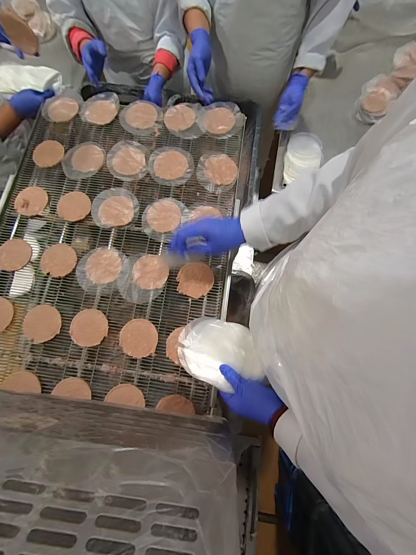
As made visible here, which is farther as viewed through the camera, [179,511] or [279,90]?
[279,90]

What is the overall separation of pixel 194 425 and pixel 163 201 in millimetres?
510

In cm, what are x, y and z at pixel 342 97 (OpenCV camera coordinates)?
(54.8, -73.1, 94.3)

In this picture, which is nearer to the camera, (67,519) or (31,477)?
(67,519)

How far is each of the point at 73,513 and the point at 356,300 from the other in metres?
0.355

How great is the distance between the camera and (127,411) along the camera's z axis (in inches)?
16.76

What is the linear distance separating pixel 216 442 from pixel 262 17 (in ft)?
3.460

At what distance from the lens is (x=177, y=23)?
76.2 cm

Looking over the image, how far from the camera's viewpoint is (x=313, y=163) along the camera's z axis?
0.847m

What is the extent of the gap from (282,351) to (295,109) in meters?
0.877

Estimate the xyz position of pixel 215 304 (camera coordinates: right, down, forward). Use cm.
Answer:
(1.8, 6.4, 55.3)

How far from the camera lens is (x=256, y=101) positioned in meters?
0.916

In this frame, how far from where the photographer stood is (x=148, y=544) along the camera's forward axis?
0.766 feet

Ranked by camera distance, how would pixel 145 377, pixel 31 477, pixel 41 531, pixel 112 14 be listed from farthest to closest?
pixel 112 14 > pixel 145 377 > pixel 31 477 > pixel 41 531

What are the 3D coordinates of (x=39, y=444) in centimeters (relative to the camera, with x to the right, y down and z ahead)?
(-22.7, 22.5, 31.3)

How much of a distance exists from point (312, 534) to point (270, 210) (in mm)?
1608

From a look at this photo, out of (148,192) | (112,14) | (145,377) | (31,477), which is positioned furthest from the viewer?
(112,14)

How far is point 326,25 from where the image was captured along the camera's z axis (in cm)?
71.4

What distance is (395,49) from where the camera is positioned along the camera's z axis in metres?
0.930

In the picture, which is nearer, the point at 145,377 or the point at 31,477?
the point at 31,477

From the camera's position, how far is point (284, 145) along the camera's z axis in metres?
0.861

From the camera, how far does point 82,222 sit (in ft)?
1.980

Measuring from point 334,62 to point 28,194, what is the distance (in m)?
1.218
